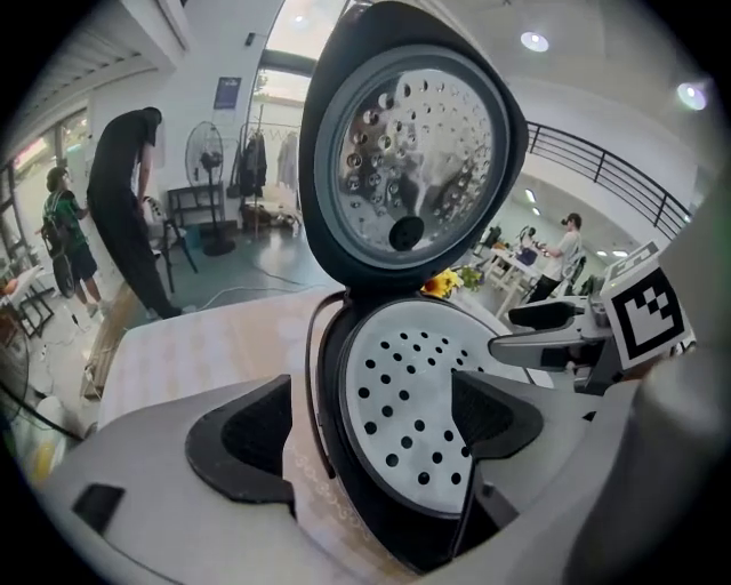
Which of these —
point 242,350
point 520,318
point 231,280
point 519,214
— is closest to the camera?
point 520,318

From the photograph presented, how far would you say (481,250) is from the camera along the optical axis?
219.69 inches

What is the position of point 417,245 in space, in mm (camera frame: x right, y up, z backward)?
(58, 59, -213)

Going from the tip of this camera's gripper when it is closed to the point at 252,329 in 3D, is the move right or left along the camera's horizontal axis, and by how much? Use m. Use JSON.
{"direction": "left", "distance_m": 0.271}

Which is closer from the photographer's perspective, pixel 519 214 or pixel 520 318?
pixel 520 318

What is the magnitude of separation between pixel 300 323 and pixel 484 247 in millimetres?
7222

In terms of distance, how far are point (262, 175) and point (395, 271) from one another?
255.7 cm

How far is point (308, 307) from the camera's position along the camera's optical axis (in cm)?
43.5

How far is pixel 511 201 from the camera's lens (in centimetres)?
485.9

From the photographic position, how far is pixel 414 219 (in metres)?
0.18

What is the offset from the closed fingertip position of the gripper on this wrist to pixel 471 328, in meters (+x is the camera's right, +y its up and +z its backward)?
(0.132, 0.001, -0.113)

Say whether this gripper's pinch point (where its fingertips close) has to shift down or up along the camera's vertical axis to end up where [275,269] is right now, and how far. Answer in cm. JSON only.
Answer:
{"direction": "up", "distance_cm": 29.1}

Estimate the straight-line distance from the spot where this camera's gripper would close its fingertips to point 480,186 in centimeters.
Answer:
24.3

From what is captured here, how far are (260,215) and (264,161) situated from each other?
744 mm

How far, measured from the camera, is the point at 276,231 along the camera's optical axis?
2336mm

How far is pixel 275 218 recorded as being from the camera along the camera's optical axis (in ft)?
7.54

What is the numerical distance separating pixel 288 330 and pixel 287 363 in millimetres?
82

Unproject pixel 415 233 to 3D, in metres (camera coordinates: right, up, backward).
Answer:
(0.052, 0.070, -0.199)

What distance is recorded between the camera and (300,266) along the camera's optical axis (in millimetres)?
1844

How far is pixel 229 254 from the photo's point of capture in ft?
5.34

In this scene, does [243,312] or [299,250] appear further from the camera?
[299,250]

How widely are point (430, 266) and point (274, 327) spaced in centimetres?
34.6

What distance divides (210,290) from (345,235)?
172.7 centimetres

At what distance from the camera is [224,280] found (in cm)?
133.1

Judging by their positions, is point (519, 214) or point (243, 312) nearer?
point (243, 312)

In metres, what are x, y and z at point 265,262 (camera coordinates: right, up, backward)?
(-1.168, 0.324, -1.719)

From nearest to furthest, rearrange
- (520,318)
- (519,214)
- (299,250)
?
1. (520,318)
2. (299,250)
3. (519,214)
